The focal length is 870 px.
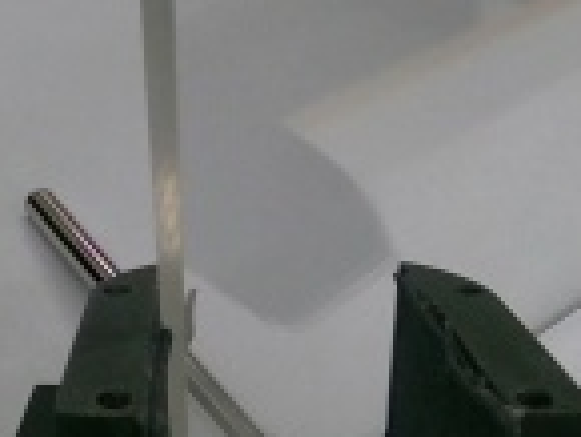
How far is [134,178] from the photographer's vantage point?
0.162 m

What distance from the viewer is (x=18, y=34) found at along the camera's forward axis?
0.581 ft

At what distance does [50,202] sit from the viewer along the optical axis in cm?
15.1

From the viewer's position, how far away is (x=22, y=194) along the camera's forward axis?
0.155 m

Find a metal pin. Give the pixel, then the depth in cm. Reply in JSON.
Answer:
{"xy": [66, 230], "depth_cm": 14.8}

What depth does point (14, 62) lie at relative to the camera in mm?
173

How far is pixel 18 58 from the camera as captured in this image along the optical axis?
173mm

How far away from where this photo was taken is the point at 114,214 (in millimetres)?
156

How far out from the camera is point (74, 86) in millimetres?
172
